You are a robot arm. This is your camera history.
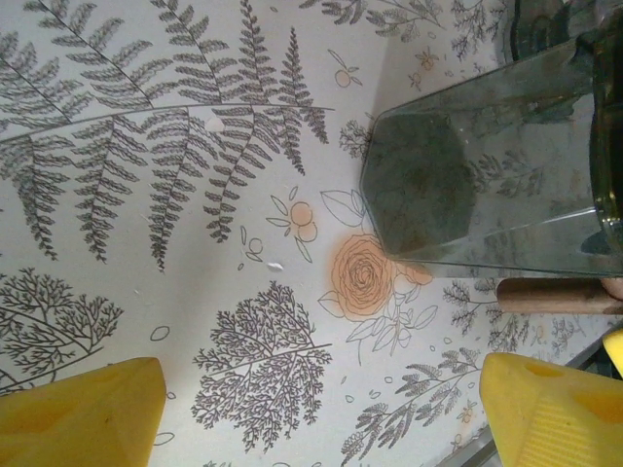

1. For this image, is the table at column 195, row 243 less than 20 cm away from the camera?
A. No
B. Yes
B
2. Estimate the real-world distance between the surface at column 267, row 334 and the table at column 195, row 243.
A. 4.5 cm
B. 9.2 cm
A
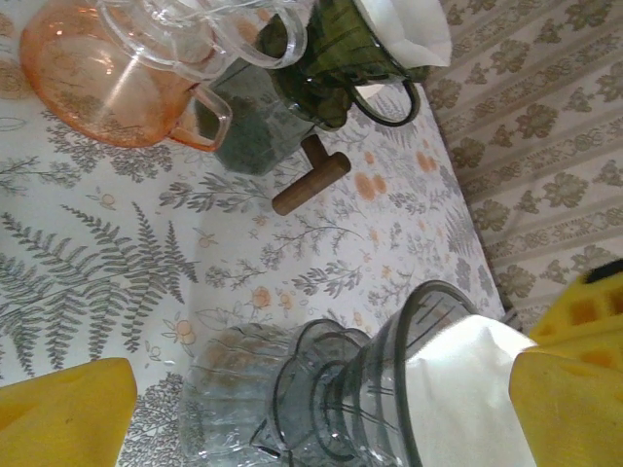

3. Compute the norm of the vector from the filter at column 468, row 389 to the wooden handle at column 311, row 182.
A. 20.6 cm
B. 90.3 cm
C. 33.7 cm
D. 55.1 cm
A
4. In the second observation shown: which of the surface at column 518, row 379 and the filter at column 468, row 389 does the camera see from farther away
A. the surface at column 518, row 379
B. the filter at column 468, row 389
B
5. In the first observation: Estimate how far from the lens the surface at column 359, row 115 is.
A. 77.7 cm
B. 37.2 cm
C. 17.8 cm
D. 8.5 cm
C
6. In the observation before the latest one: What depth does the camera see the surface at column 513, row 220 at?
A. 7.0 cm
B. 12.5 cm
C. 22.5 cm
B
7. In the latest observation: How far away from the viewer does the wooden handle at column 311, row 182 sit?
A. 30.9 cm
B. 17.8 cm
A
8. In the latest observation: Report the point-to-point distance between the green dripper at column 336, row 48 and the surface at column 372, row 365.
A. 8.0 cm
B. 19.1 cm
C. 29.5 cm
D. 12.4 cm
B
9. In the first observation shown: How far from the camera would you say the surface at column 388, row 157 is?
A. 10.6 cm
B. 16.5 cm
B
